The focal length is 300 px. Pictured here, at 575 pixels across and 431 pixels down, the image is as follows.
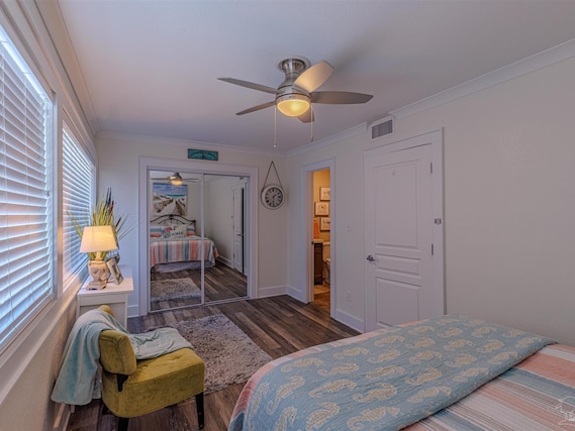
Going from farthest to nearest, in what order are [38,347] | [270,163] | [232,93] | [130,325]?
1. [270,163]
2. [130,325]
3. [232,93]
4. [38,347]

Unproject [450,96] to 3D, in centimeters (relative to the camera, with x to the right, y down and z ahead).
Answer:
(140, -102, 253)

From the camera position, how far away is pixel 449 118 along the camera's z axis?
257 centimetres

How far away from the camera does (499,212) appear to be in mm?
2221

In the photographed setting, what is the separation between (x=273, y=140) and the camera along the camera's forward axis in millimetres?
4180

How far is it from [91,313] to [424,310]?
2717 mm

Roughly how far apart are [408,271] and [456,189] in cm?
91

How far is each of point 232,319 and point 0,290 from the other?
3017 millimetres

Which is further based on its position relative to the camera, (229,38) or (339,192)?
(339,192)

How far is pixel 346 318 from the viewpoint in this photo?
3.78m

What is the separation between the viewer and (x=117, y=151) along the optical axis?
3.88m

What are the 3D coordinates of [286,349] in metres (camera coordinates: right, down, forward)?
(-0.01, 1.39, 3.06)

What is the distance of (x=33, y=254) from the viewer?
1.45m

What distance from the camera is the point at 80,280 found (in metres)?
2.71

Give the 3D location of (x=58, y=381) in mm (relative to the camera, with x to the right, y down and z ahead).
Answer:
(-1242, 897, 1608)

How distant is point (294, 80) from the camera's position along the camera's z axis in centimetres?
188

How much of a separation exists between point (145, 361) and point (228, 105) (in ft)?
7.41

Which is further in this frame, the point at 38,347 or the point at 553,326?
the point at 553,326

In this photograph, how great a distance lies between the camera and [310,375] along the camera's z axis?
124 centimetres

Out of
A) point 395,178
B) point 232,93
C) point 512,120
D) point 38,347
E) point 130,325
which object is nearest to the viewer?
point 38,347

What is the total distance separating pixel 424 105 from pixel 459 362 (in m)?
2.26

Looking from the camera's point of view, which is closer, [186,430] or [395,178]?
[186,430]

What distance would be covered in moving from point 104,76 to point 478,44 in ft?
8.67
